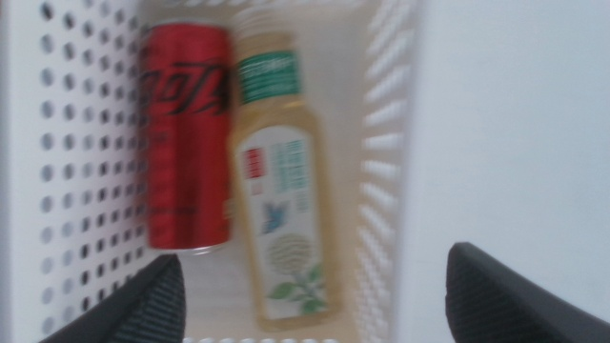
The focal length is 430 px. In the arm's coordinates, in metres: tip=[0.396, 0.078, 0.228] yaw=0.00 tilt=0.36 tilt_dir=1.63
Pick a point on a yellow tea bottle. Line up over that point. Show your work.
Yellow tea bottle: at (282, 199)
Spot straight below the gripper: (319, 224)
Error right in the picture ≈ -0.021 m
Error up in the picture ≈ 0.015 m
Picture right, in the arm's axes = (cos(yaw), sin(yaw)) = (cos(0.00), sin(0.00)) = (1.000, 0.000)
Picture up, in the arm's axes = (-sin(yaw), cos(yaw)) = (0.000, 1.000)
Move = error right * picture right + error up * picture up = -0.021 * (1.000, 0.000) + 0.015 * (0.000, 1.000) = (-0.021, 0.015) m
Target = tip + move = (0.396, 0.078) + (-0.021, 0.015) = (0.375, 0.093) m
Distance to move = sqrt((-0.021)^2 + 0.015^2) = 0.026 m
Lined up already (within 0.02 m)? 0.026 >= 0.02, so no
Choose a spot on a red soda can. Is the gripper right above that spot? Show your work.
Red soda can: at (186, 143)
Spot straight below the gripper: (319, 224)
Error right in the picture ≈ -0.074 m
Error up in the picture ≈ 0.048 m
Picture right, in the arm's axes = (cos(yaw), sin(yaw)) = (cos(0.00), sin(0.00)) = (1.000, 0.000)
Picture up, in the arm's axes = (-sin(yaw), cos(yaw)) = (0.000, 1.000)
Move = error right * picture right + error up * picture up = -0.074 * (1.000, 0.000) + 0.048 * (0.000, 1.000) = (-0.074, 0.048) m
Target = tip + move = (0.396, 0.078) + (-0.074, 0.048) = (0.322, 0.126) m
Distance to move = sqrt((-0.074)^2 + 0.048^2) = 0.088 m
Lined up (within 0.02 m)? 0.088 >= 0.02, so no
